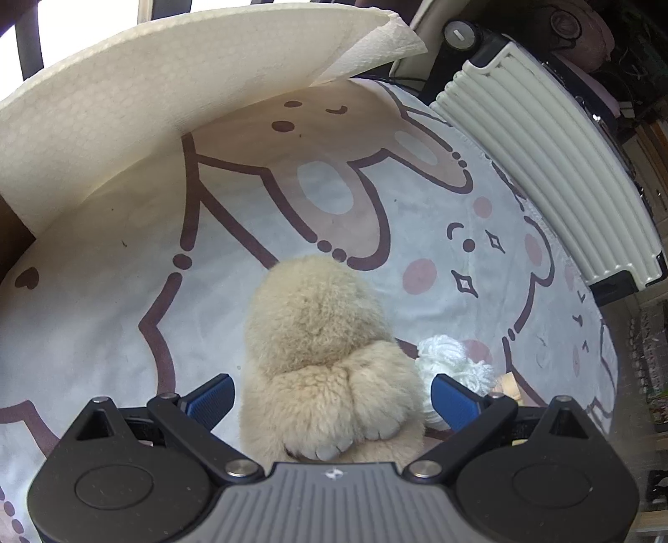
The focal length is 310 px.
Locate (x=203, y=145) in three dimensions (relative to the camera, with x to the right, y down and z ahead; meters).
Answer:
(-0.124, -0.153, 0.253)

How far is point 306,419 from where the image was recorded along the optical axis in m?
0.141

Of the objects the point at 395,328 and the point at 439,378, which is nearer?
the point at 439,378

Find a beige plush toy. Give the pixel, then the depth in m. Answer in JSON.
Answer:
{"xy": [317, 317], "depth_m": 0.148}

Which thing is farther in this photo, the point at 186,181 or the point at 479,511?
the point at 186,181

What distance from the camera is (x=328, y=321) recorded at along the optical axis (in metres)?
0.149

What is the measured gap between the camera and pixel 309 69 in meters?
0.268

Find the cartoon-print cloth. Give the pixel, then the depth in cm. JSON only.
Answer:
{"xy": [105, 333], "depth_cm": 16.9}

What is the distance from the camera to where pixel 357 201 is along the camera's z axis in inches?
11.02

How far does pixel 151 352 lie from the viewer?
0.178m

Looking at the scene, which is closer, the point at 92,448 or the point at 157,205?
the point at 92,448

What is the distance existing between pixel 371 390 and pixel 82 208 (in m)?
0.267

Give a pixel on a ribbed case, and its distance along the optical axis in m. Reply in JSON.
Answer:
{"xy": [542, 166], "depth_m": 0.360}

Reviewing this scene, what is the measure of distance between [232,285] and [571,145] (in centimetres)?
47.5

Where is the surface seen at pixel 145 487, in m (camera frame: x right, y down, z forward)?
(-0.039, 0.038, 0.048)

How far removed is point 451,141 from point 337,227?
0.265 metres

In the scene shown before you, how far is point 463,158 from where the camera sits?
0.379 m

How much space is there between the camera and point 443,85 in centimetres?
39.8

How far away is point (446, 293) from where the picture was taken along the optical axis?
279 millimetres

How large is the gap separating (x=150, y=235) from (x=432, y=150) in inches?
13.74
